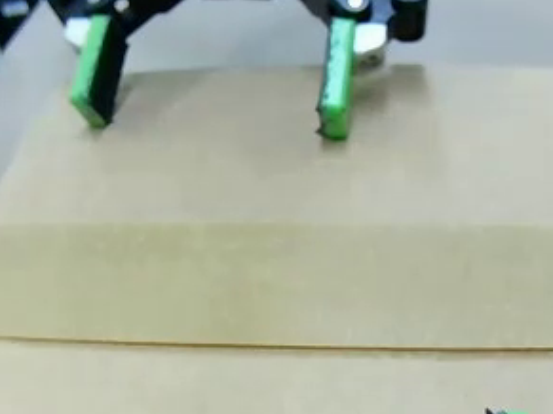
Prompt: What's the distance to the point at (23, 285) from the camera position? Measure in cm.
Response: 18.5 centimeters

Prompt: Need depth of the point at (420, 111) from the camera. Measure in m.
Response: 0.240 meters

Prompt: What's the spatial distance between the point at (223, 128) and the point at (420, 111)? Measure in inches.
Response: 2.7 inches

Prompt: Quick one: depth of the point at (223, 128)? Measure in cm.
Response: 23.6 centimeters

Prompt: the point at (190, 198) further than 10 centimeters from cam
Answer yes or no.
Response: yes

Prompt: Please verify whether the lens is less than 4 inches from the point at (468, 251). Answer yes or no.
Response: no

